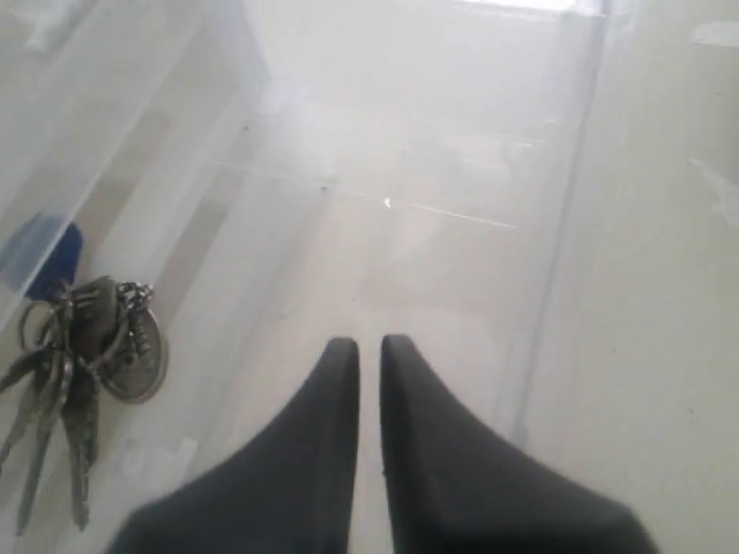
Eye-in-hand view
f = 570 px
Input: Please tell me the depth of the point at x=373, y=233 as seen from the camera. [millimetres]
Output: 302 millimeters
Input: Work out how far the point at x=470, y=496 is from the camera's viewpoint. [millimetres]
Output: 59 millimeters
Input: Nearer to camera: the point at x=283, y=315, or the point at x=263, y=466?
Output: the point at x=263, y=466
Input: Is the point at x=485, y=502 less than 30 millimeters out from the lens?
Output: nope
